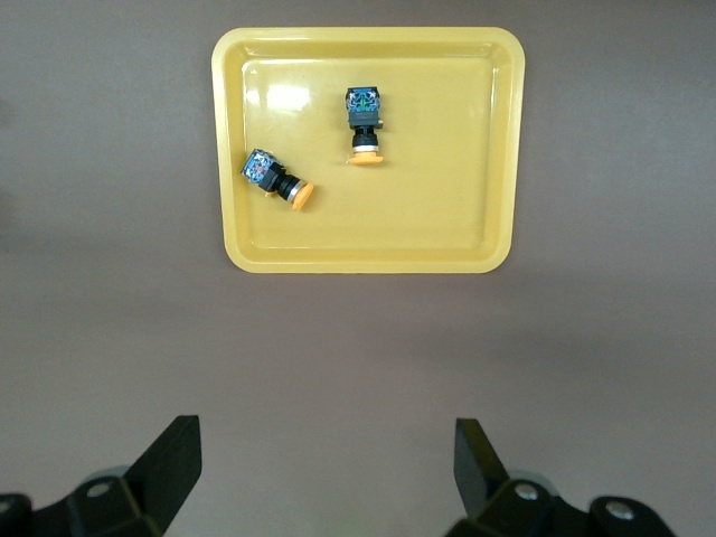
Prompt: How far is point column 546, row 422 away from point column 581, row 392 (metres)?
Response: Around 0.061 metres.

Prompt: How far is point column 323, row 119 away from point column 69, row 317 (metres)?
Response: Around 0.413 metres.

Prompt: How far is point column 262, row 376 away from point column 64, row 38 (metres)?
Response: Around 0.457 metres.

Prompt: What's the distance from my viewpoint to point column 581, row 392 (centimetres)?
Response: 56.9 centimetres from the camera.

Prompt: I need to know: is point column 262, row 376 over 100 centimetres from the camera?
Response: No

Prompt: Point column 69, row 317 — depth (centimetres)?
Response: It's about 55.6 centimetres away.

